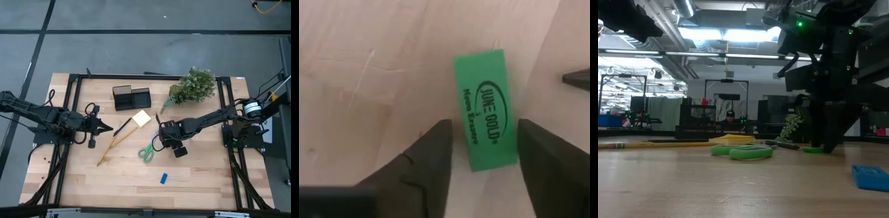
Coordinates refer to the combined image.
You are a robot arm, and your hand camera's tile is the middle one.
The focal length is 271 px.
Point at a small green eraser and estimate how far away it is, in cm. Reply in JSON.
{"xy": [483, 120], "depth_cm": 10.0}
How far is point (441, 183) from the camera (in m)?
0.091
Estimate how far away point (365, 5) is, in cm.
9.6
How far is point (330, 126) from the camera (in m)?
0.103
